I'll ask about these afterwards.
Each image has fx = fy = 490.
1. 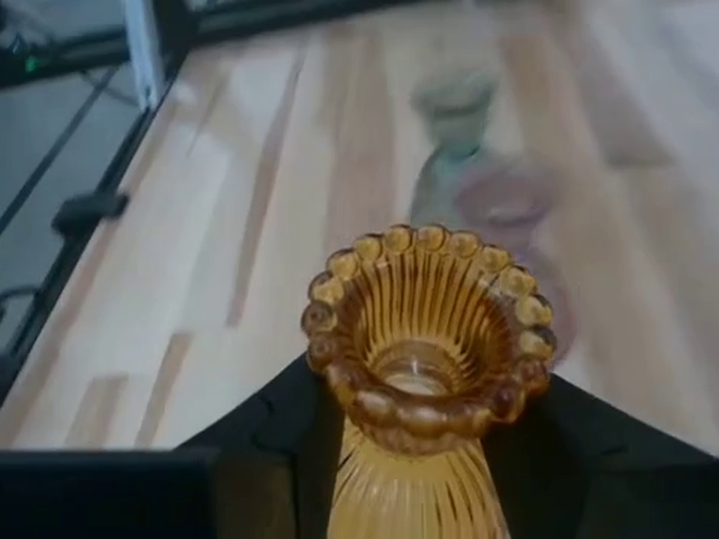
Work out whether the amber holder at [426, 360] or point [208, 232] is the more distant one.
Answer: point [208, 232]
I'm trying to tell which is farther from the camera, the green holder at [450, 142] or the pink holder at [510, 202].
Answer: pink holder
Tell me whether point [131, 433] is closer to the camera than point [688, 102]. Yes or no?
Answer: Yes
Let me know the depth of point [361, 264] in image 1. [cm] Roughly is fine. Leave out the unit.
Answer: 9
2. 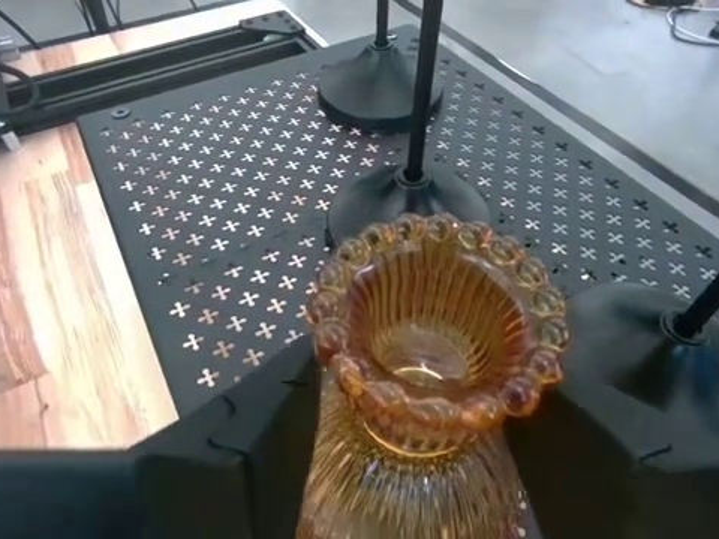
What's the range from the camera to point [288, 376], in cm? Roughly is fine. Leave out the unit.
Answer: 8
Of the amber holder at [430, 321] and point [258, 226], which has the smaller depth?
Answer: amber holder at [430, 321]
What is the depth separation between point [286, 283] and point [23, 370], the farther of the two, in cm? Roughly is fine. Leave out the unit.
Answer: 13
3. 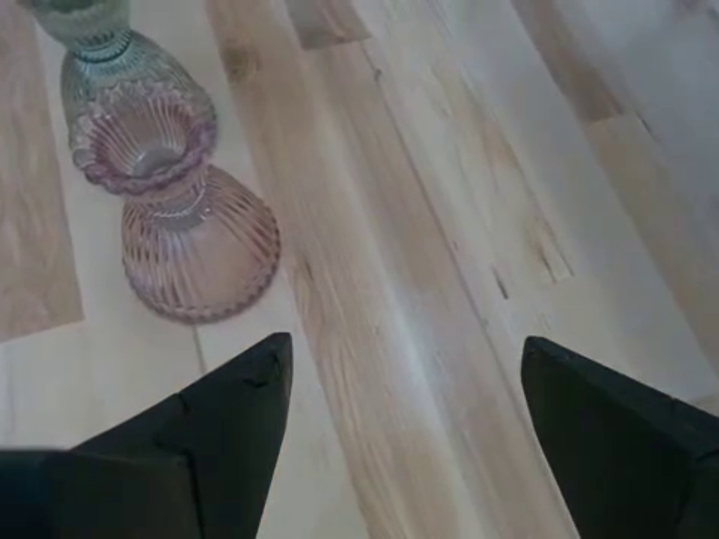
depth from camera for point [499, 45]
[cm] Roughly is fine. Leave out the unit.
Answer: 28
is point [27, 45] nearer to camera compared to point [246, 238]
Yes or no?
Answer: No
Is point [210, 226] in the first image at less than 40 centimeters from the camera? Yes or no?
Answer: Yes
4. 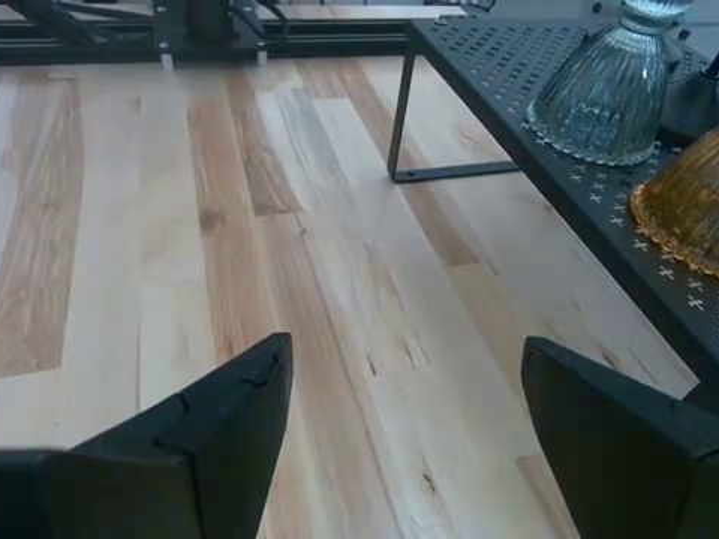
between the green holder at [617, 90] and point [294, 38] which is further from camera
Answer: point [294, 38]
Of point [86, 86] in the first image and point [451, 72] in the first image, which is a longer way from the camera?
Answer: point [86, 86] in the first image
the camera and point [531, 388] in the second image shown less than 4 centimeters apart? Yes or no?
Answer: No
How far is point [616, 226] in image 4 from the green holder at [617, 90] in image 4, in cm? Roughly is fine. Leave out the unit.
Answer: 7
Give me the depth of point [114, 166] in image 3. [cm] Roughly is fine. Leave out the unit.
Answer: 14
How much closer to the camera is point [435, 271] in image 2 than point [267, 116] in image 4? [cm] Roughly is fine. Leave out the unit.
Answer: 42
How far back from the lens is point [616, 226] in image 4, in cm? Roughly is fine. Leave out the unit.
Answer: 21
